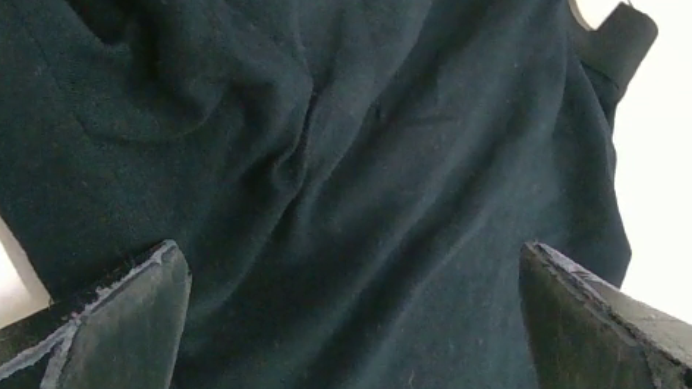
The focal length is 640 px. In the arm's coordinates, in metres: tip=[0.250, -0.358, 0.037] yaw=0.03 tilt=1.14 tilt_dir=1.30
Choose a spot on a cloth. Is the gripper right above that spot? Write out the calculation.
Cloth: pixel (249, 65)
Going straight down, the gripper lands at: (300, 265)
Gap right in the picture: about -0.024 m
Gap up in the picture: about 0.047 m
Picture right, in the arm's axes = (cos(yaw), sin(yaw)) = (cos(0.03), sin(0.03)) = (1.000, 0.030)
Picture up, in the arm's axes = (-sin(yaw), cos(yaw)) = (-0.030, 1.000)
Move = gap right * picture right + gap up * picture up = -0.024 * (1.000, 0.030) + 0.047 * (-0.030, 1.000) = (-0.025, 0.046) m
Goal = tip + move = (0.250, -0.358) + (-0.025, 0.046) = (0.225, -0.312) m
Length of the move = sqrt((-0.025)^2 + 0.046^2) = 0.052 m
Lined up (within 0.02 m)? 0.052 >= 0.02, so no
